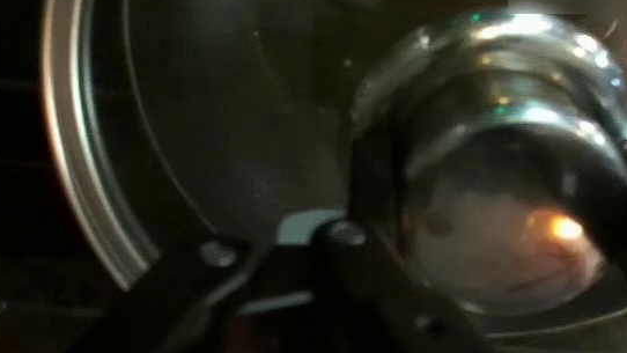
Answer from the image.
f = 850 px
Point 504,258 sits 153 mm from the camera.
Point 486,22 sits 161 mm from the camera.
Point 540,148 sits 143 mm from the camera.
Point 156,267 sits 118 mm from the camera.
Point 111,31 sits 188 mm from the camera.
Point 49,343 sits 389 mm from the camera.
